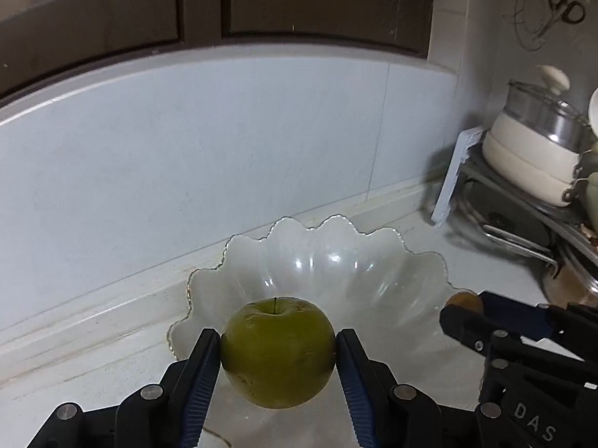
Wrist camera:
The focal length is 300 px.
Q1. Hey, how wide's the green apple at pixel (x=276, y=342) in inches?
A1. Maybe 1.7in.

Q2. For the bowl at pixel (x=379, y=289) and the green apple at pixel (x=276, y=342), whose distance to the camera is larger?
A2. I'd go with the bowl.

